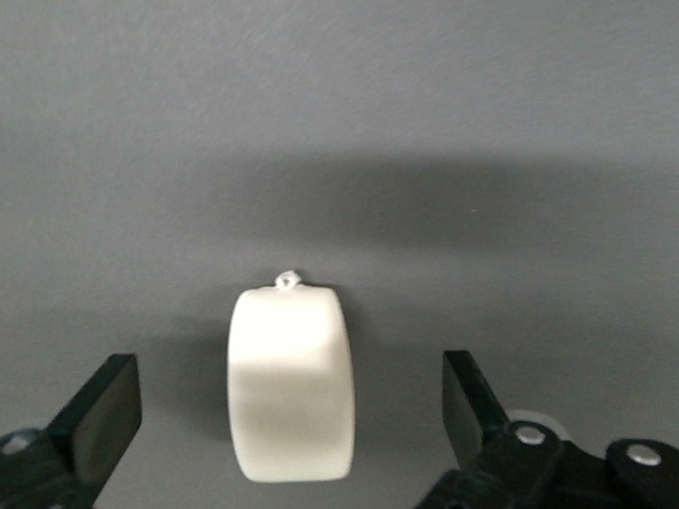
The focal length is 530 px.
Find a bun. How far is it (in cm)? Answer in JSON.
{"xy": [290, 383], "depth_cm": 15.5}
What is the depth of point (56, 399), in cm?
20.0
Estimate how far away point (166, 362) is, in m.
0.195
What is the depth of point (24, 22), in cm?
17.7
